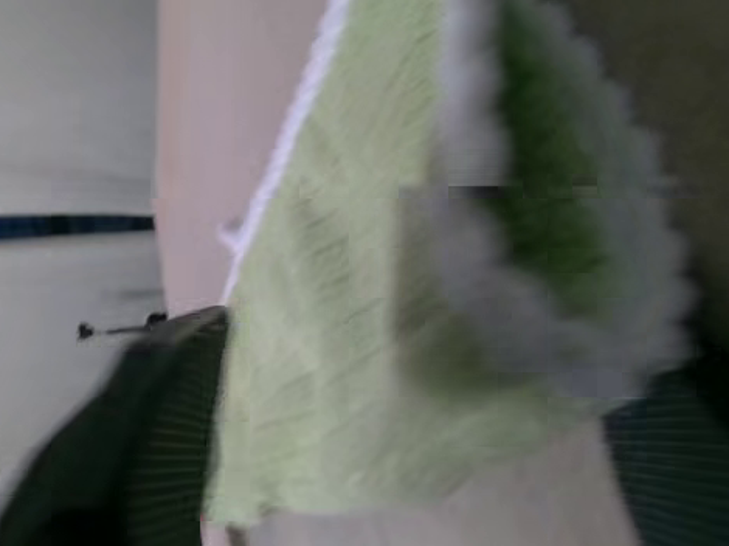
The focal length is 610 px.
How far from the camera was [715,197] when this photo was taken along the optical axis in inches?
2.98

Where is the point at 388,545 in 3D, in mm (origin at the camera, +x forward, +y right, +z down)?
(172, 7, 76)

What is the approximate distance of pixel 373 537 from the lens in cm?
17.9

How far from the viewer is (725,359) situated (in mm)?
76

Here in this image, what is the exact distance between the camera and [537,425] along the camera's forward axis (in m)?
0.090

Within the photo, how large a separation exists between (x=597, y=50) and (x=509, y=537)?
0.289ft

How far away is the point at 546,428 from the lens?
90 millimetres

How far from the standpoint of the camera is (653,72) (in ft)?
0.279

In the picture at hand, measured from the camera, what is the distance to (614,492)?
0.289 ft

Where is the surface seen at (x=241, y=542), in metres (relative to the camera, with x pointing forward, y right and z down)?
(0.361, -0.073, 0.160)

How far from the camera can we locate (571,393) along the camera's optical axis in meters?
0.078

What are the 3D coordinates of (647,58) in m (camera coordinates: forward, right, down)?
(0.086, 0.039, -0.030)

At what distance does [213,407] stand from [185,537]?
0.059 ft

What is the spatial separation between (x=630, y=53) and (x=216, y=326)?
71 mm

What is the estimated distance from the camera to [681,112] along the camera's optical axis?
0.082 m

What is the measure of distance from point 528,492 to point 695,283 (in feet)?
0.165
